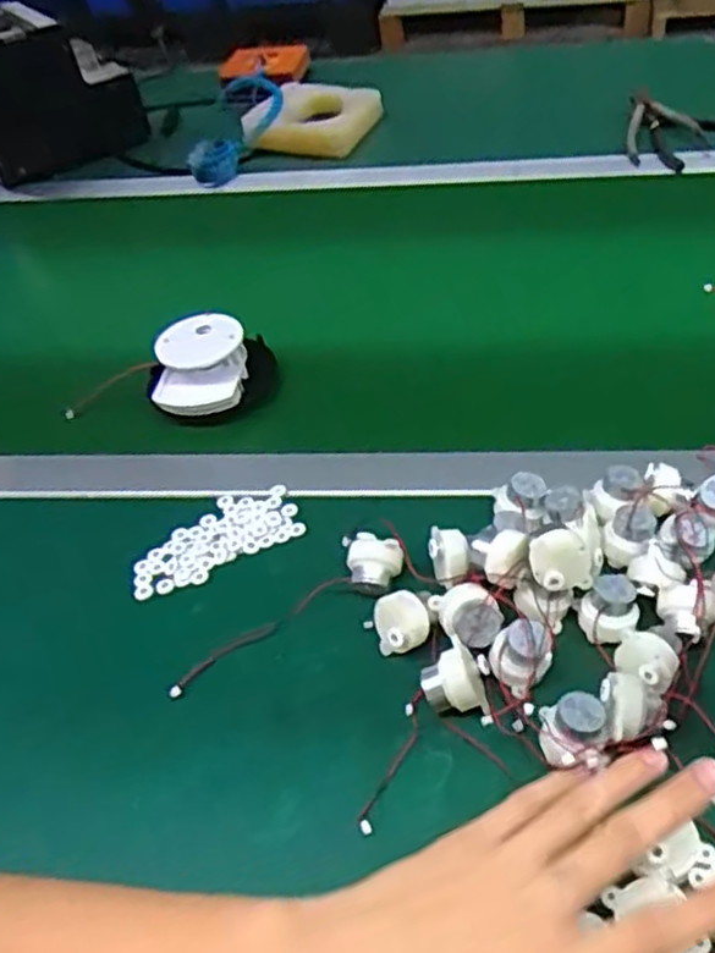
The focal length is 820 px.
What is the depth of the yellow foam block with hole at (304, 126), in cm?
98.3
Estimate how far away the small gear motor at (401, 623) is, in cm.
46.3
